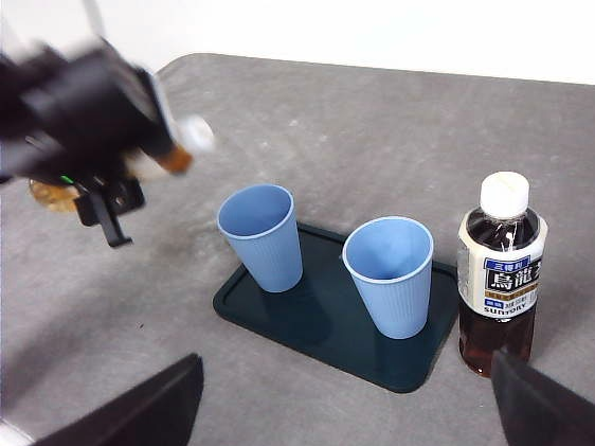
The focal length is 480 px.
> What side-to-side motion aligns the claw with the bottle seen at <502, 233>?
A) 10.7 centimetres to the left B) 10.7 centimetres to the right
B
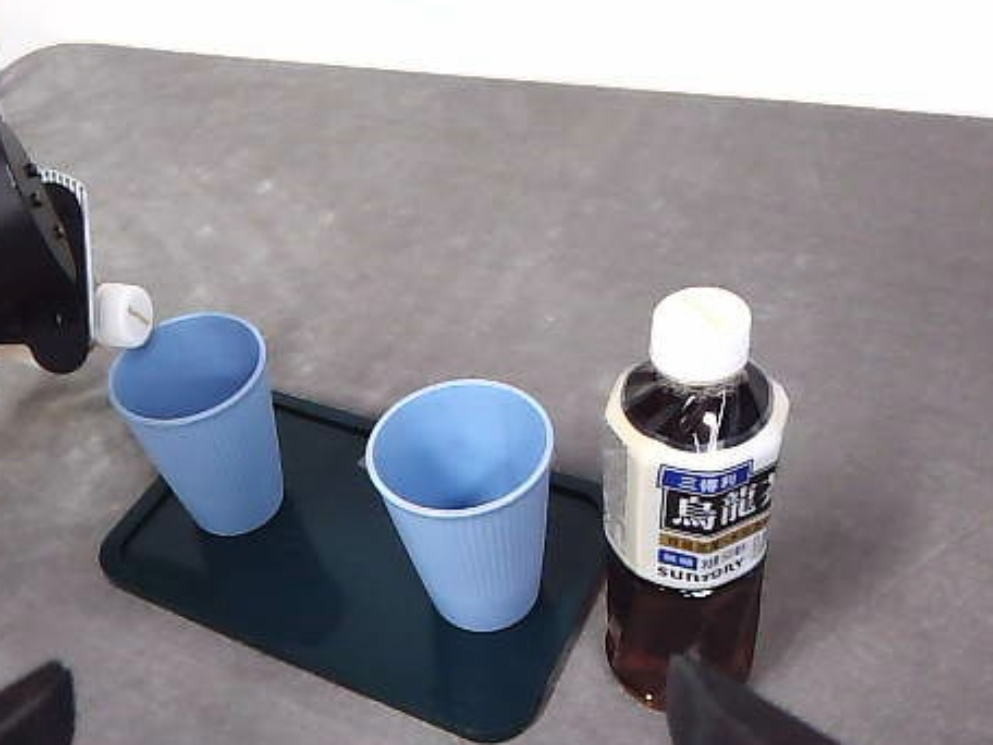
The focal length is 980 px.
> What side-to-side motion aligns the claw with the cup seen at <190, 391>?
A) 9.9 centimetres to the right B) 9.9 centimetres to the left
B
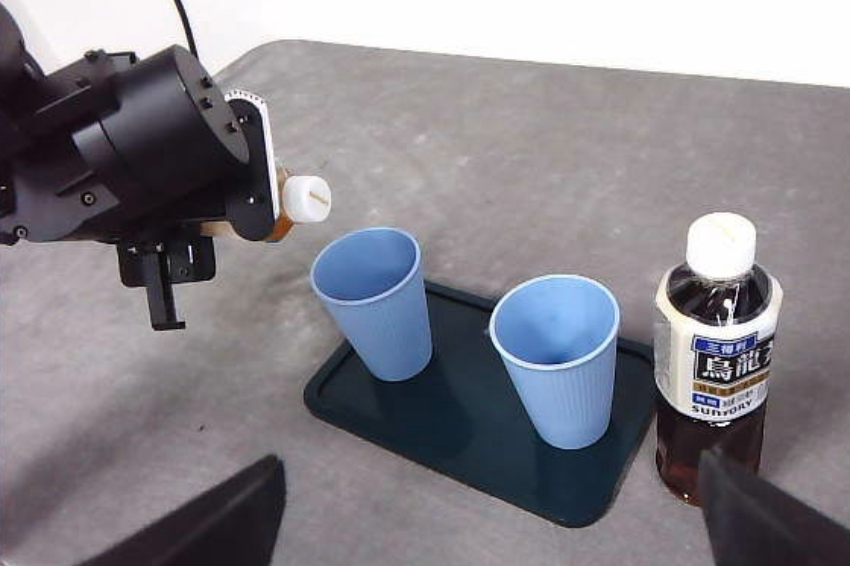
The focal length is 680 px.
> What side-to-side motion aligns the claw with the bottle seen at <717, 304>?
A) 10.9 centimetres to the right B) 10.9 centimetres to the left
A
